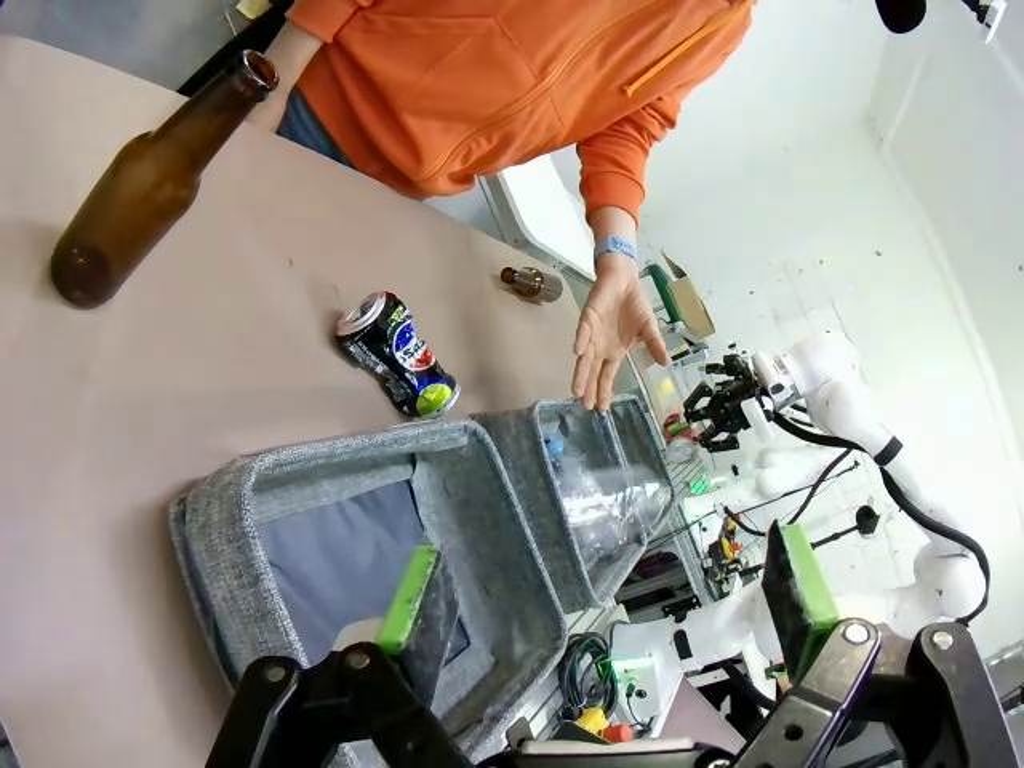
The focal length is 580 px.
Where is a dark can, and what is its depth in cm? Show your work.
Position in the image: (378, 336)
Edge pixels: (357, 309), (444, 412)
Apparent size = √((444 − 357)² + (412 − 309)²) = 135 px
Physical size ≈ 12.8 cm
Depth = focal length × physical size / apparent size = 580 × 12.8 / 135 = 55.0 cm
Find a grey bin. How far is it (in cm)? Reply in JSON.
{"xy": [450, 463], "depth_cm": 52.8}
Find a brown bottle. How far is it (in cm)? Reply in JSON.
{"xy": [148, 188], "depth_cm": 23.9}
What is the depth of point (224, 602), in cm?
26.7
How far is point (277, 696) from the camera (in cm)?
8.6
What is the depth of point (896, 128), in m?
2.841
